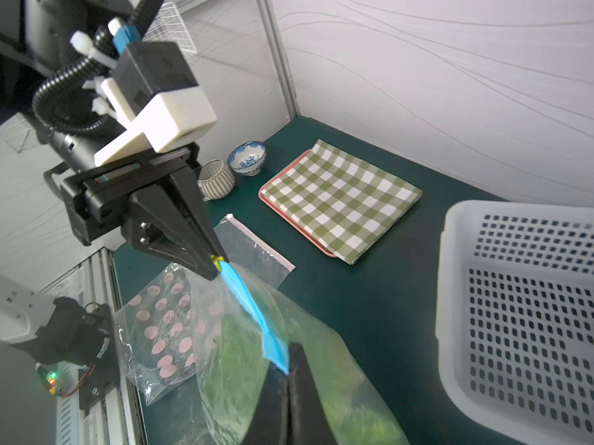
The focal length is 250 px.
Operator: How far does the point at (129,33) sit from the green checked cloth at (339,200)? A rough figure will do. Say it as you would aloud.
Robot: Fifty centimetres
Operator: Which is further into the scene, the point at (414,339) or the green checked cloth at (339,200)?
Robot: The green checked cloth at (339,200)
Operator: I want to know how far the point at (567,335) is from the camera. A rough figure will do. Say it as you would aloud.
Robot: Thirty-six centimetres
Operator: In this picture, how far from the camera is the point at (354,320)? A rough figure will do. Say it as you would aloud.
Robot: Forty-three centimetres
